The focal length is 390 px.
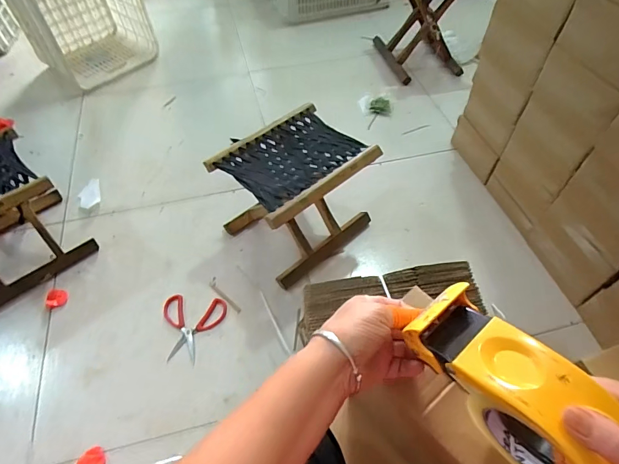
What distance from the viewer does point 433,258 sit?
40.72 inches

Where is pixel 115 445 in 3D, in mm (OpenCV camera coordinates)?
(-375, 412, 760)

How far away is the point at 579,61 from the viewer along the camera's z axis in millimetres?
798

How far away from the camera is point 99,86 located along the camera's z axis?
1539mm

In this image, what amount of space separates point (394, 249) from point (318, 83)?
85.1 cm

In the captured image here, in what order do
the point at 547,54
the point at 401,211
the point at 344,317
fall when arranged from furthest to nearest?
the point at 401,211 > the point at 547,54 > the point at 344,317

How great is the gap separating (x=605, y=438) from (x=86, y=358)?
0.928 m

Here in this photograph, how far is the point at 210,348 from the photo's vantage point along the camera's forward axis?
87.9cm

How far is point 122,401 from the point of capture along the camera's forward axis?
0.805 m

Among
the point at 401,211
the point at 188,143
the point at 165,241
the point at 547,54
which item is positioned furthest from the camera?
the point at 188,143

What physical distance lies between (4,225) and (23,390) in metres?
0.499

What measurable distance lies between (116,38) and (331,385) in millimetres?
1891

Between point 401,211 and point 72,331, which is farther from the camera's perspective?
point 401,211

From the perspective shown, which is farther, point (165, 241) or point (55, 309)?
point (165, 241)

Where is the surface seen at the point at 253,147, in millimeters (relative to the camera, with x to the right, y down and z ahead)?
(-128, -195, 900)

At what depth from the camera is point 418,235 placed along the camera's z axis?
1102 millimetres

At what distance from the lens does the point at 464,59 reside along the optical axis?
1627 mm

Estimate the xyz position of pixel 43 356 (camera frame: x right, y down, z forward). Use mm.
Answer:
(-585, 275, 866)

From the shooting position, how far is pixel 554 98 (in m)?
0.875

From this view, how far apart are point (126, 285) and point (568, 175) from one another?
1.066m

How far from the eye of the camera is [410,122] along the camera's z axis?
1.390m

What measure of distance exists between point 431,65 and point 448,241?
0.901 meters

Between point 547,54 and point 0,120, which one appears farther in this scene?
point 0,120
